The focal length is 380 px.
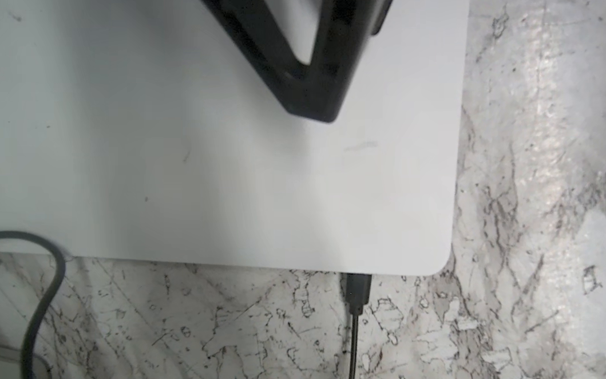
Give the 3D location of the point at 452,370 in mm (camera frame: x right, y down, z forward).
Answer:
(64, 72, 152)

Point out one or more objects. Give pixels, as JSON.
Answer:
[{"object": "cable", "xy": [352, 358]}]

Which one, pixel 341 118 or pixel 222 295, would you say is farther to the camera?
pixel 222 295

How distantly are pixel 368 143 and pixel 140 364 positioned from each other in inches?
5.52

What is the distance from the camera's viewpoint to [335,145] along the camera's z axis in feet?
0.459

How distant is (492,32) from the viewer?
14.1 cm

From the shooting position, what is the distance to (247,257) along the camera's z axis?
152mm

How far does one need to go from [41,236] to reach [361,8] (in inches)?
6.18

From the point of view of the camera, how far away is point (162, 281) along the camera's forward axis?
6.77 inches

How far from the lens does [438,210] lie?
0.446 feet

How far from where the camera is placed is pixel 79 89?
155 mm

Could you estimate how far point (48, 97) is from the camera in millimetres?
158

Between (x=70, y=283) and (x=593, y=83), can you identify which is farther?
(x=70, y=283)

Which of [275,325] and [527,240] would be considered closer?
[527,240]

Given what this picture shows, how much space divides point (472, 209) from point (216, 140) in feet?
0.333

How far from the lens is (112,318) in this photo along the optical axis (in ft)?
0.584

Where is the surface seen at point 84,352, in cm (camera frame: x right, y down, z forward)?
(-10.1, 7.2, 18.3)

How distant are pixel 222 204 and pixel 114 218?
0.045 meters
